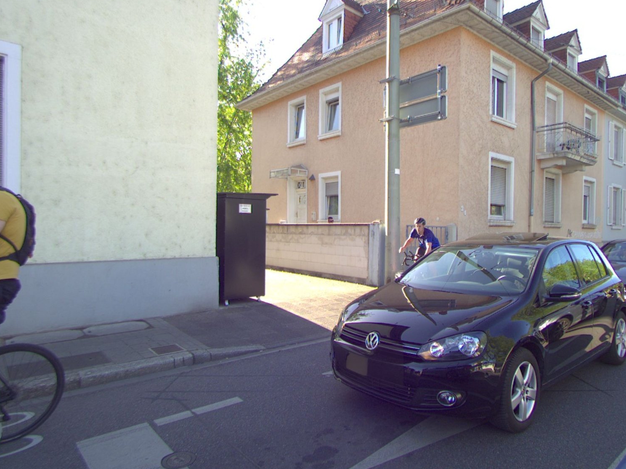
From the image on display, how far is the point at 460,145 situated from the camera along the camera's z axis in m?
12.0

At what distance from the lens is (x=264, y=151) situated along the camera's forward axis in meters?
20.1

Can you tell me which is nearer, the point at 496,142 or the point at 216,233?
the point at 216,233

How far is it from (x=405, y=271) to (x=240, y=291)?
3.84 metres

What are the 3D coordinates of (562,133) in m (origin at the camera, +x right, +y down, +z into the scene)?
(10.10, -3.95, 16.67)

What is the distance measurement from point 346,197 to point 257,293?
340 inches

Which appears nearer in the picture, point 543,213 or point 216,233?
point 216,233

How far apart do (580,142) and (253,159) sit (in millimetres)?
14082

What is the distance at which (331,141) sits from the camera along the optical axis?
16305 mm

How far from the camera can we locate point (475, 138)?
12.5 meters

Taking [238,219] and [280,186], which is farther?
[280,186]

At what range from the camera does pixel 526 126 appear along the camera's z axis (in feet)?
47.6

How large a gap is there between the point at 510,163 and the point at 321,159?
22.9 ft

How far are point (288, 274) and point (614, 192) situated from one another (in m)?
18.6

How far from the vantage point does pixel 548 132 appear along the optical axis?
1552 cm

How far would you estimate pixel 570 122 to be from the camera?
1439 centimetres

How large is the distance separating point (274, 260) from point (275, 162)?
7294 millimetres

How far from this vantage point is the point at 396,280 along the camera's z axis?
450 cm

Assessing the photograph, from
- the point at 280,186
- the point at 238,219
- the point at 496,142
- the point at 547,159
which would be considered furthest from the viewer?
the point at 280,186

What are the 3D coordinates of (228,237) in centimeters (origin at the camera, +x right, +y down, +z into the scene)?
(-151, 5, 744)

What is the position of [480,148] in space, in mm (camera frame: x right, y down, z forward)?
(5142, -2542, 12706)

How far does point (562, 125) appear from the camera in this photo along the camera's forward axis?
54.7 feet

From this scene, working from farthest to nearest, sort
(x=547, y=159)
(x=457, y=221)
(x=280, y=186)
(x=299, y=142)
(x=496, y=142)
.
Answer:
(x=280, y=186)
(x=299, y=142)
(x=547, y=159)
(x=496, y=142)
(x=457, y=221)
